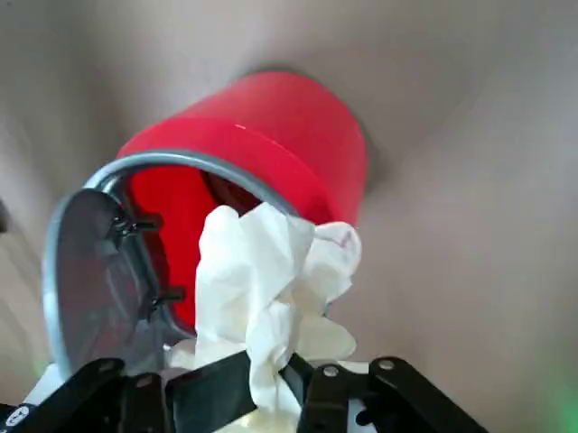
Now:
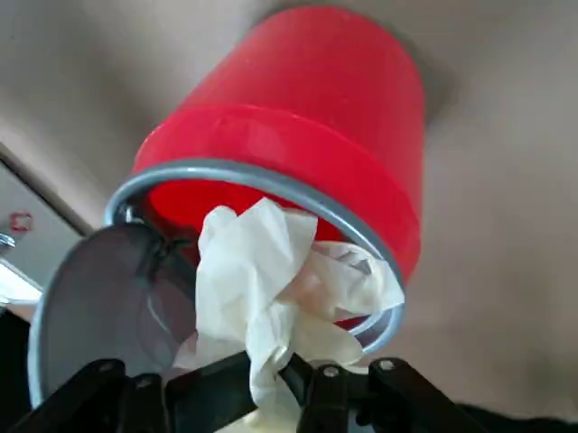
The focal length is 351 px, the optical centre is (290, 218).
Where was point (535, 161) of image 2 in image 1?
[439, 244]
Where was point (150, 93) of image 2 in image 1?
[132, 101]
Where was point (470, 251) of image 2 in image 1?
[378, 313]
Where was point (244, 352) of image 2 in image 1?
moved
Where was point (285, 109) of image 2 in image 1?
[273, 138]
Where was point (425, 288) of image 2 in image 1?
hidden
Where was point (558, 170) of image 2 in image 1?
[455, 255]
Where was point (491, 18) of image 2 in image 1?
[425, 127]
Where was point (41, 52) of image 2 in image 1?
[33, 32]
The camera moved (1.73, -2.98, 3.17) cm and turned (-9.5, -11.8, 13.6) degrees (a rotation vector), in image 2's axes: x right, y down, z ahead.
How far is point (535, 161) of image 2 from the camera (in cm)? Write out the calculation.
In image 1: (439, 244)
Lens distortion: small
Without the rotation = (439, 244) rotated by (9.5, 11.8, -13.6) degrees = (531, 136)
Parallax in y = 136 - 161 = -25 px
Pixels from centre = 136 - 218 = -82 px
Depth = (focal length × move down - pixels from centre × move ahead) / parallax = (351 × (-2.98) - (-82) × 3.17) / (-25) = (-1045.98 - (-259.94)) / (-25) = -786.04 / (-25) = 31.4 cm
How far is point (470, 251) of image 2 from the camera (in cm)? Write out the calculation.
In image 1: (378, 313)
Lens distortion: small
Without the rotation = (378, 313) rotated by (9.5, 11.8, -13.6) degrees = (471, 225)
Parallax in y = 225 - 251 = -26 px
Pixels from centre = 225 - 218 = 7 px
Depth = (focal length × move down - pixels from centre × move ahead) / parallax = (351 × (-2.98) - 7 × 3.17) / (-26) = (-1045.98 - 22.19) / (-26) = -1068.17 / (-26) = 41.1 cm
